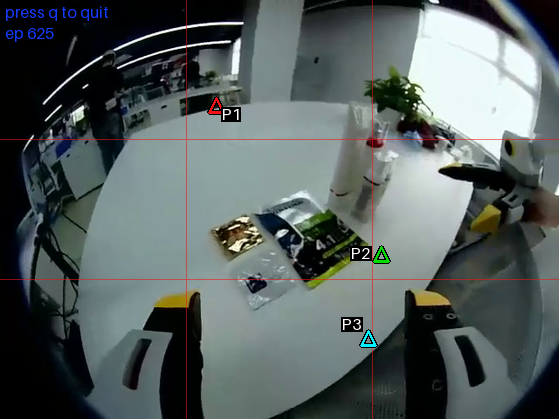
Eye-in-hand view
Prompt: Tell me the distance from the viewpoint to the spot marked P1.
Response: 2.402 m

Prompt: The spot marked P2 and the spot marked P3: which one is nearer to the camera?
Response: The spot marked P3

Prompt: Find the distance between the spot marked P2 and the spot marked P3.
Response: 0.134 m

